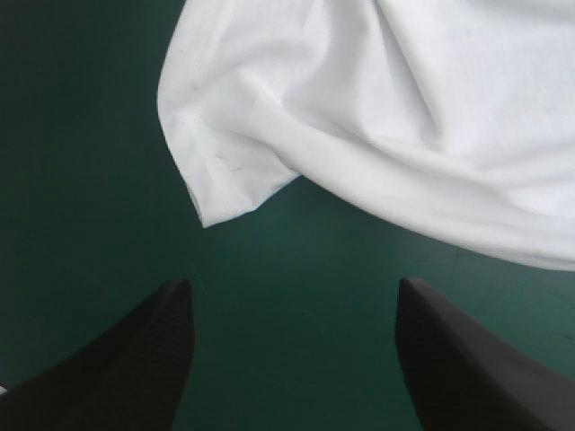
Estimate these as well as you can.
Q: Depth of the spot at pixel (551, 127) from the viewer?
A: 20 centimeters
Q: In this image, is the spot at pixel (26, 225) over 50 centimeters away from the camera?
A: No
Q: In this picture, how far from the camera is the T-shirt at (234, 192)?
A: 23 centimeters
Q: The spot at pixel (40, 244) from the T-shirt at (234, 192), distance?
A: 12 centimeters
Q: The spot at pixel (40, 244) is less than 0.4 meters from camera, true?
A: Yes
